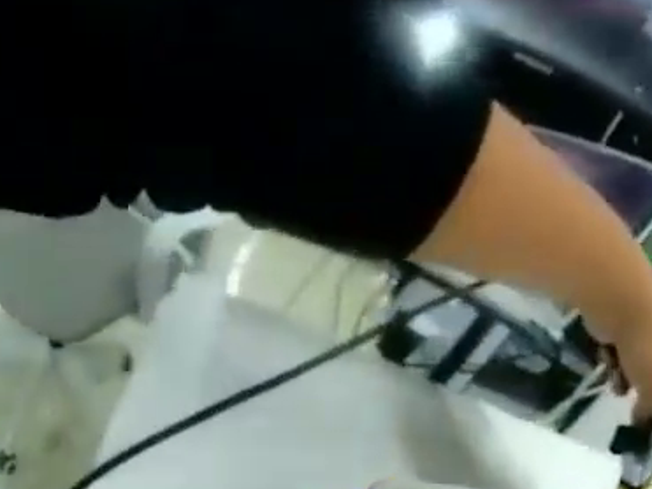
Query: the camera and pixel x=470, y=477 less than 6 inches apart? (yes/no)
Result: no
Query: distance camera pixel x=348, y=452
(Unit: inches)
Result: 9.4 inches
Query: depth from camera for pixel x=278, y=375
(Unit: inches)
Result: 11.0 inches
